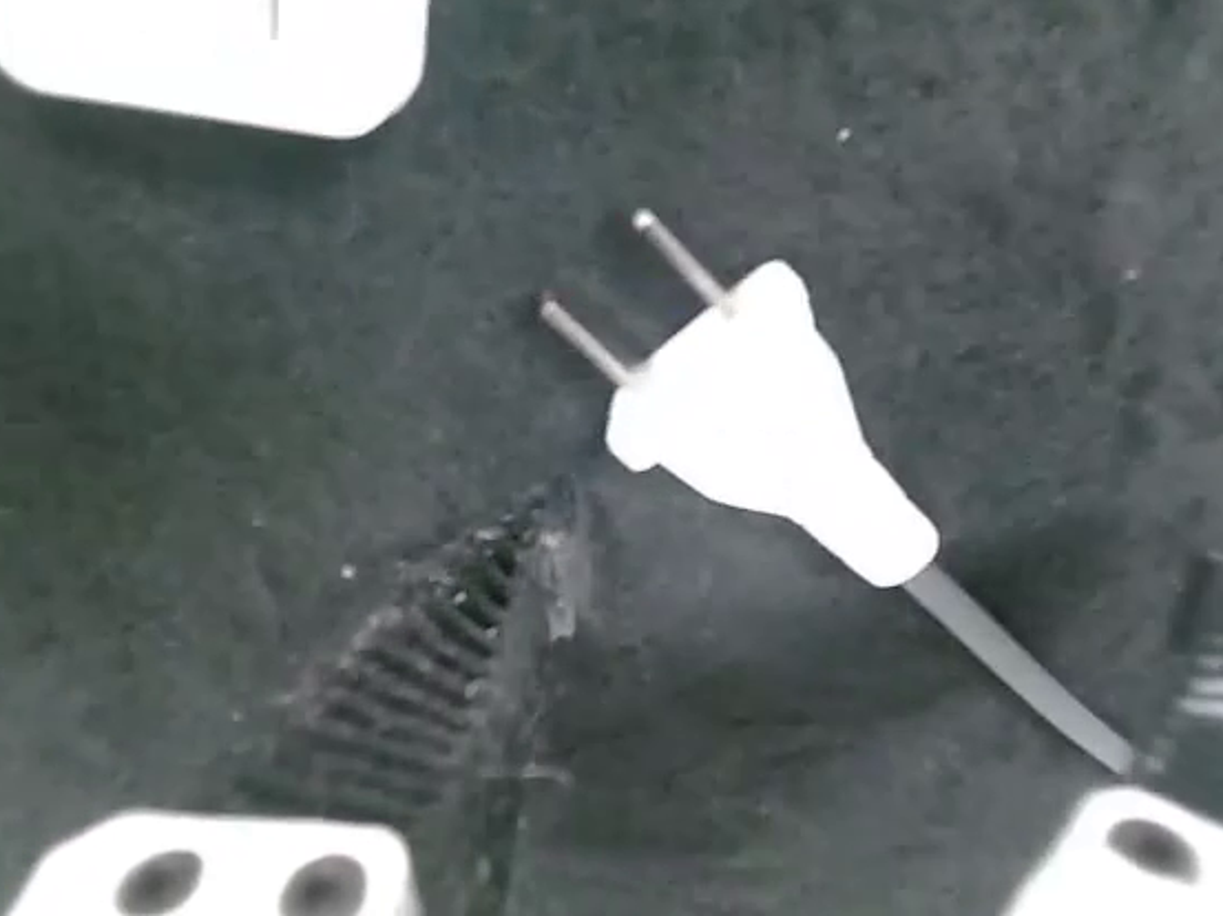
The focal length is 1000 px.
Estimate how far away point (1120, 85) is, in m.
0.101
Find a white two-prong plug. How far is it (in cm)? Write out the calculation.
Location: (744, 406)
Endpoints: (633, 470), (836, 361)
Apparent span = sqrt((836 - 633)**2 + (470 - 361)**2) = 230 px
Actual span ~ 2.6 cm
Distance = focal length * actual span / apparent span = 1000 * 2.6 / 230 = 11.3 cm
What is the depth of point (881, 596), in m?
0.126
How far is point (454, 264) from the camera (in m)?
0.102
